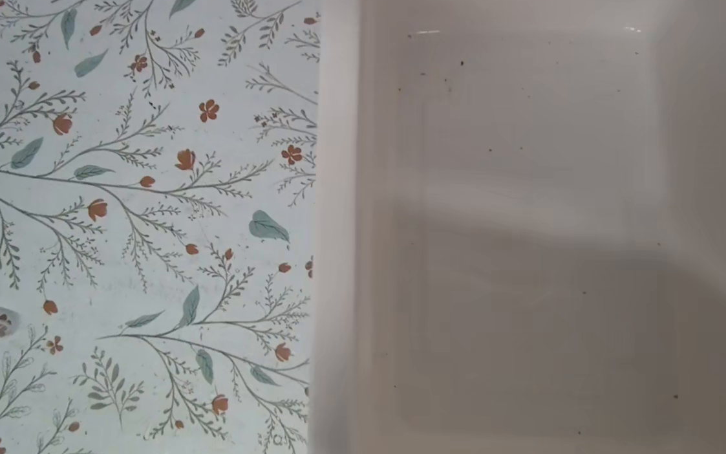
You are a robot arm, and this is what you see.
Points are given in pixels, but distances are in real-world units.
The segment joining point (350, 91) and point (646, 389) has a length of 26.5 centimetres.
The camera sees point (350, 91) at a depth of 14.1 centimetres.
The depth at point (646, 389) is 27.4 centimetres.
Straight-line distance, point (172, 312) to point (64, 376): 8.8 centimetres.
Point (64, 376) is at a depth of 28.8 centimetres.
